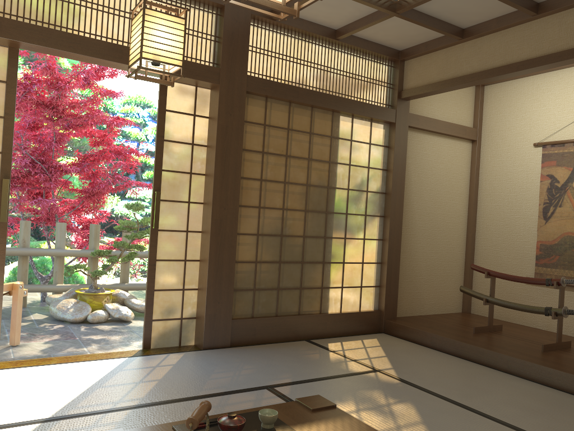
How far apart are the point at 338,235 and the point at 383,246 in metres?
0.61

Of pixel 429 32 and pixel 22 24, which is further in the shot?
pixel 429 32

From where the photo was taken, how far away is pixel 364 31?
4814 mm

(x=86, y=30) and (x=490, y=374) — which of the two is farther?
(x=490, y=374)

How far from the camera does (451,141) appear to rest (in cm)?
587

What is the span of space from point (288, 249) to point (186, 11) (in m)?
2.63

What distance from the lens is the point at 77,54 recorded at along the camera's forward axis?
3.59 metres

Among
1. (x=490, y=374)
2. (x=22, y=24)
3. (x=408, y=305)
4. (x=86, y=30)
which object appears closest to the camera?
(x=22, y=24)

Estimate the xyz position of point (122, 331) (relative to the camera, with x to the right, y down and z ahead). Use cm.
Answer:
(-167, 117, 504)

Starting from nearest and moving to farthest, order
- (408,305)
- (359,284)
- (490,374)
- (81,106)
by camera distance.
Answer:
(490,374)
(359,284)
(408,305)
(81,106)

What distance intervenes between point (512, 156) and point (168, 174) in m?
3.89

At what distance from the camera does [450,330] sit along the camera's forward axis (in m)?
4.94

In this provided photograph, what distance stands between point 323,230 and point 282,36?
1880 millimetres

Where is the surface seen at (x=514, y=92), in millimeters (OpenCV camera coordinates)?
(2610, -1413, 5708)

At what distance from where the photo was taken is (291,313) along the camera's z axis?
4.74 m

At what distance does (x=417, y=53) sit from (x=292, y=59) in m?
1.35

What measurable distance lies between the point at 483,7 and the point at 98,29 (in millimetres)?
3097

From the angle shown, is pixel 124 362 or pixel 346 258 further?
pixel 346 258

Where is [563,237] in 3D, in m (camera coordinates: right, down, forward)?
(2.85, 0.22, 5.12)

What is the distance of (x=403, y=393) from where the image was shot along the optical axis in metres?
3.37

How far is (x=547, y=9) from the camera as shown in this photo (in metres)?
3.93

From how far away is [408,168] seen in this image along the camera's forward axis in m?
5.50

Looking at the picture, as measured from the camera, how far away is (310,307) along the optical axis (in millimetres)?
4862
